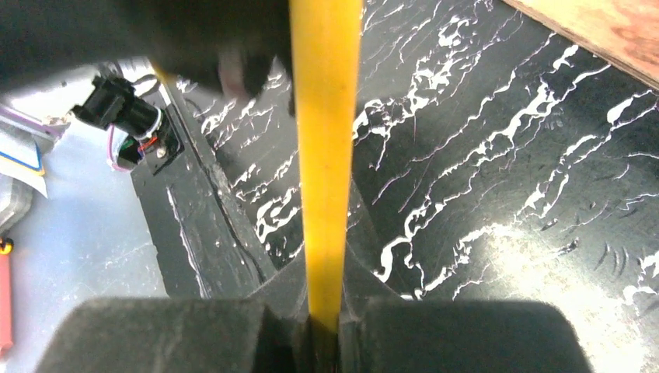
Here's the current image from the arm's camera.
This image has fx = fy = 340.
<question>What distance is there between the point at (x=519, y=182) and the point at (x=433, y=248), in inches?</question>
<answer>3.8 inches</answer>
<question>does the point at (x=592, y=62) sit closer to the lens than the point at (x=615, y=223) does
True or false?</question>
<answer>false</answer>
<question>Please report the distance between the lens and the point at (x=116, y=116). (in inches)</question>
<answer>20.1 inches</answer>
<question>please estimate depth for the point at (x=465, y=274)
(in inches)</question>
<answer>11.4 inches</answer>
<question>Quick sanity check: the point at (x=593, y=160) more than 30 inches out from the camera? True or false?</question>
<answer>false</answer>
<question>If I'm looking through this camera, how far away is the point at (x=519, y=182), in inches?</question>
<answer>11.6 inches</answer>
<question>how far away is the point at (x=433, y=248) from the camera in this shot
(in inches)</question>
<answer>12.2 inches</answer>
